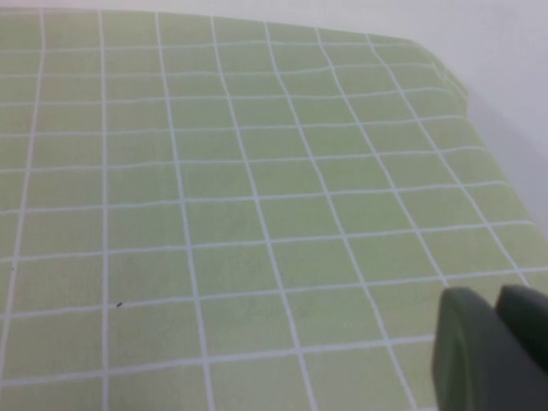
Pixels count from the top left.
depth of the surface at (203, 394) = 28.5 centimetres
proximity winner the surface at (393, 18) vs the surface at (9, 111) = The surface at (9, 111)
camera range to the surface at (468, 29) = 55.7 centimetres
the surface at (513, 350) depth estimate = 9.0 centimetres
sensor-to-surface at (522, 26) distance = 55.4 centimetres
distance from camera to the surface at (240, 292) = 33.1 centimetres
